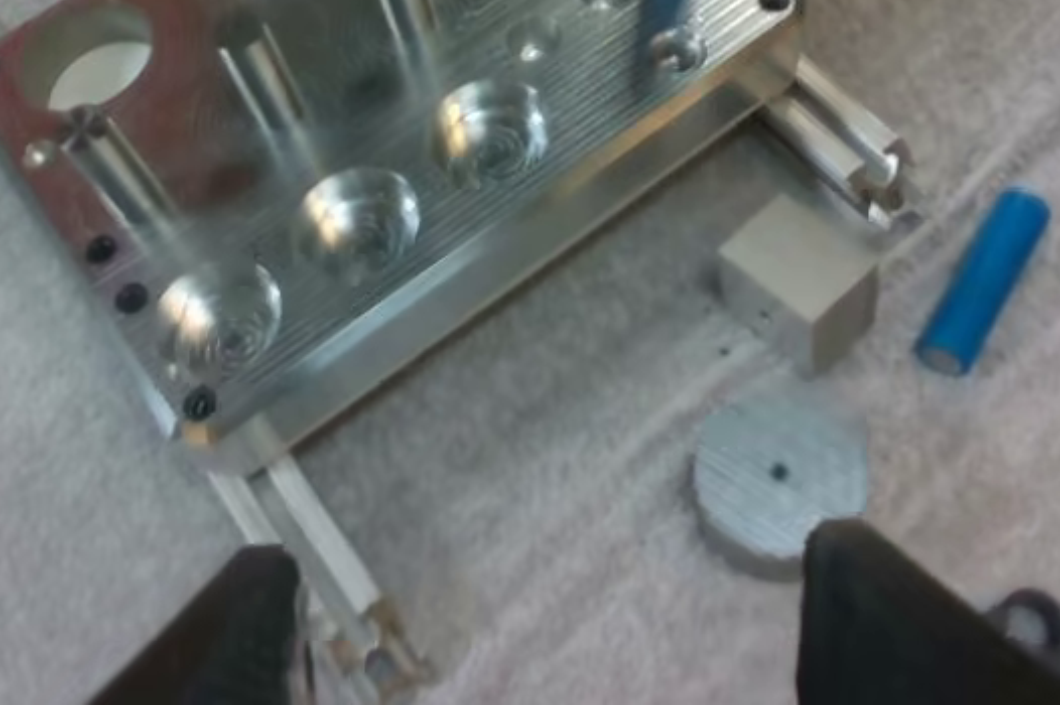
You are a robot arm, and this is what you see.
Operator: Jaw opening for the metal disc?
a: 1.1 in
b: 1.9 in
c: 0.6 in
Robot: b: 1.9 in
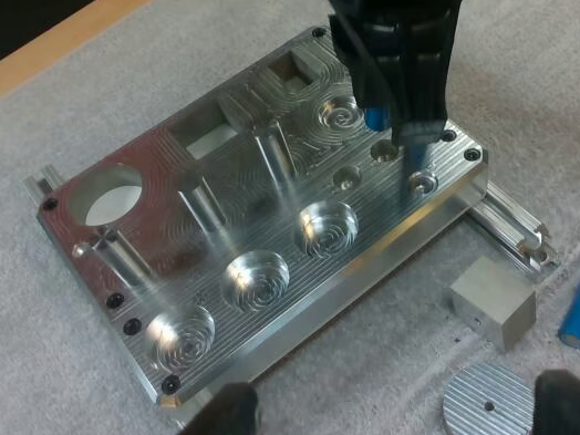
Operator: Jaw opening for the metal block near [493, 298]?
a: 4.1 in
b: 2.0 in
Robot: b: 2.0 in
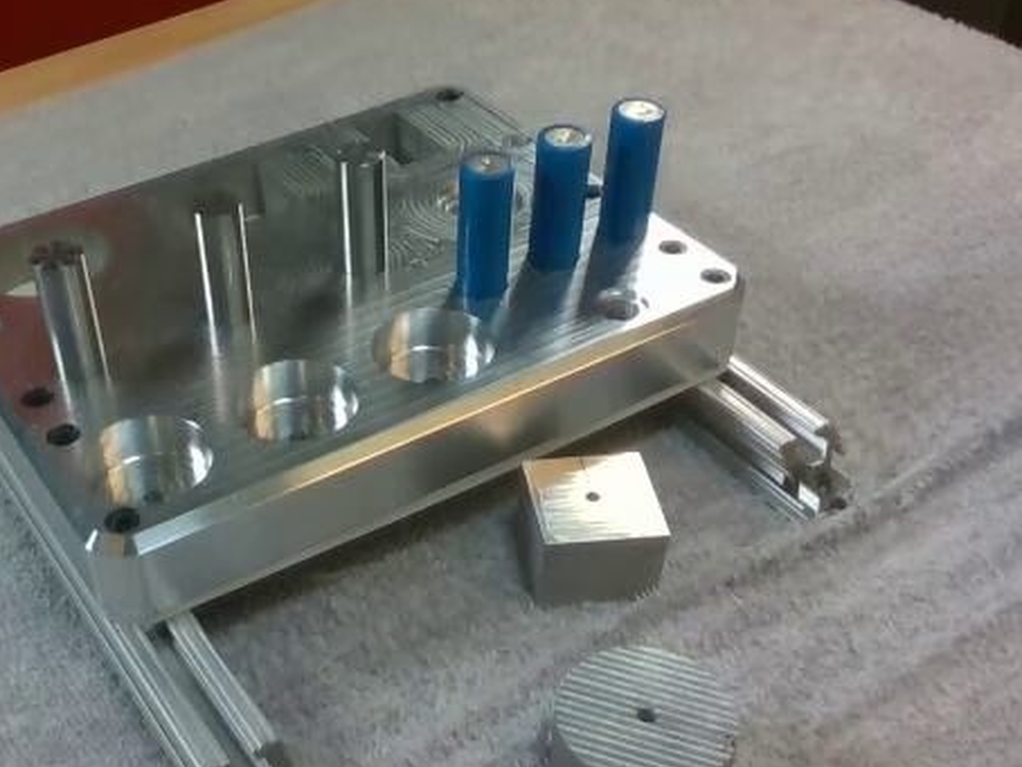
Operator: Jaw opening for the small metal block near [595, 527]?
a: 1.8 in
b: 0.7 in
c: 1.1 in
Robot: a: 1.8 in
